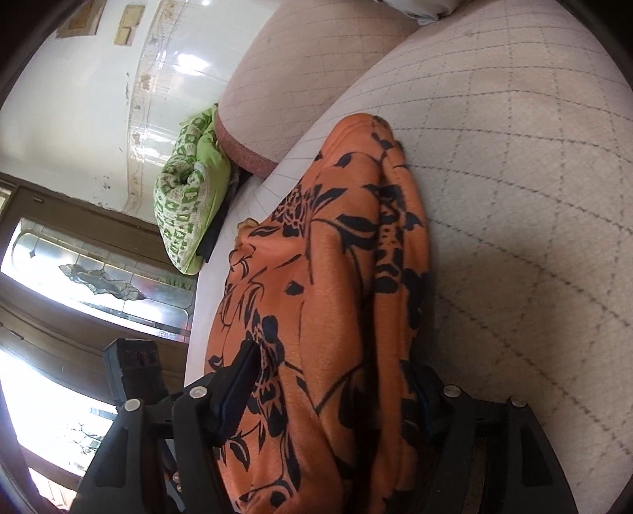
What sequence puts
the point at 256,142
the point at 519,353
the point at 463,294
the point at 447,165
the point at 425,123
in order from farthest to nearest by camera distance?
the point at 256,142, the point at 425,123, the point at 447,165, the point at 463,294, the point at 519,353

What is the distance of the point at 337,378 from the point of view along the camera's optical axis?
0.075 m

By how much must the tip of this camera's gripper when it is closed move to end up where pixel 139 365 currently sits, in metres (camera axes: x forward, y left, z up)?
(0.072, 0.199, -0.059)

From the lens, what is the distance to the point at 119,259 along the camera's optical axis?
99.5 centimetres

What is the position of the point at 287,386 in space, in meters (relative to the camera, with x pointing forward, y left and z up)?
(0.084, 0.012, -0.040)

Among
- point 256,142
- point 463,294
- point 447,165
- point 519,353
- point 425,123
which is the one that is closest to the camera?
point 519,353

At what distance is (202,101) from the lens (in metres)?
0.611

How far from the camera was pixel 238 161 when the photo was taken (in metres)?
0.529

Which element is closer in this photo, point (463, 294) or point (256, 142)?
point (463, 294)

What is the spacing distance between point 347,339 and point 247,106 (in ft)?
1.691

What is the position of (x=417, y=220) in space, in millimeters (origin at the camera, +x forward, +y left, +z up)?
(106, -46, 27)

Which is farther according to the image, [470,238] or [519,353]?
[470,238]

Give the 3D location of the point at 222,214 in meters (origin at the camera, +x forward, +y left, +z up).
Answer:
(0.670, 0.289, 0.192)

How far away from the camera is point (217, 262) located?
2.043ft

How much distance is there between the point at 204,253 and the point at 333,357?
772 mm

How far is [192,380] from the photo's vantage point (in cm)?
59.8

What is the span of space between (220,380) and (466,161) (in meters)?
0.168

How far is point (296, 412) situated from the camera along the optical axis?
0.075 metres

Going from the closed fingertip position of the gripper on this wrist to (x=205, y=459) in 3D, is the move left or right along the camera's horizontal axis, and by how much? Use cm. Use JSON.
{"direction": "left", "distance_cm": 3.1}

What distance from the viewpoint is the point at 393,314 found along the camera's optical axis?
86 millimetres

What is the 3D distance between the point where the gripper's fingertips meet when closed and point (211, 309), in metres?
0.512

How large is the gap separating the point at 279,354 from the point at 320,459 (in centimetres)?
4.5

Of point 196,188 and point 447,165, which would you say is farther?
point 196,188

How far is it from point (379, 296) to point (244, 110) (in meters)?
0.509

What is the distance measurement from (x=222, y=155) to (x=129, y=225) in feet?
3.315

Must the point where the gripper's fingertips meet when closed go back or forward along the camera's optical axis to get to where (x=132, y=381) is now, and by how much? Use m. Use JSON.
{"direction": "forward", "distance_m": 0.048}

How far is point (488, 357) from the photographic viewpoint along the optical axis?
0.081 meters
